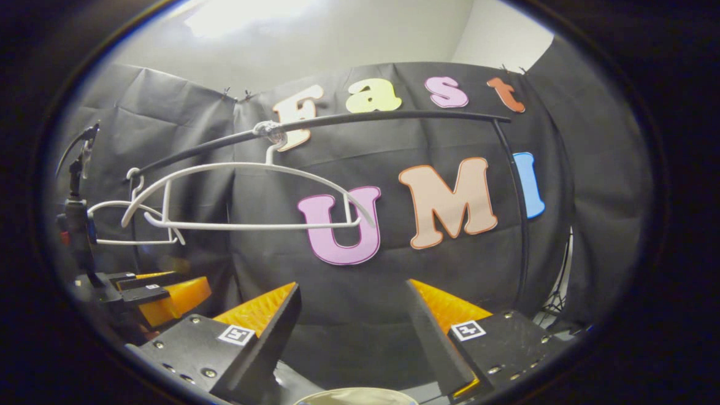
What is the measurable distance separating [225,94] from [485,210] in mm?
1326

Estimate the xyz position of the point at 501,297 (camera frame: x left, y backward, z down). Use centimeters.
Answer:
(-57.7, -54.3, 42.9)

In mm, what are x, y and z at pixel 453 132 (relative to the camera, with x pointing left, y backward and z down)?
(-366, -658, -308)

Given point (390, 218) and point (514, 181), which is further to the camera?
point (390, 218)

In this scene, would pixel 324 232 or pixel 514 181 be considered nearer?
pixel 514 181

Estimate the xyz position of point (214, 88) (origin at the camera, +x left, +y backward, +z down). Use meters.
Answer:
(0.759, -0.653, -0.694)

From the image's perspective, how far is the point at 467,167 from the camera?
2.014 feet

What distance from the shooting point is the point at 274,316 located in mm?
90

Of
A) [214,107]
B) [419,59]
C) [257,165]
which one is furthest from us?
[419,59]

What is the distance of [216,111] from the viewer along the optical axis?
67.6cm

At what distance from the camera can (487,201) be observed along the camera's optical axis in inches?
23.41

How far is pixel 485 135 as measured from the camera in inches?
25.01

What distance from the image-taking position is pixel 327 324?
2.062ft

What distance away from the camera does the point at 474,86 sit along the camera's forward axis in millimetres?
710

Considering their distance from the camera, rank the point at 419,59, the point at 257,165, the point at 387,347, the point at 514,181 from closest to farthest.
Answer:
the point at 257,165, the point at 514,181, the point at 387,347, the point at 419,59

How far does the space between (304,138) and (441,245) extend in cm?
69.1

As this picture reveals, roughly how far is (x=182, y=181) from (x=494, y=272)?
49.96 inches

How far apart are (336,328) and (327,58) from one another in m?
1.556

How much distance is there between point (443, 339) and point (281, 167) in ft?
0.972

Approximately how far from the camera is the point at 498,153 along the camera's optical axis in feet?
2.011

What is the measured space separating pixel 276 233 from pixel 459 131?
0.837 metres

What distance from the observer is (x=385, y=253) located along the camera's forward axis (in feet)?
2.109
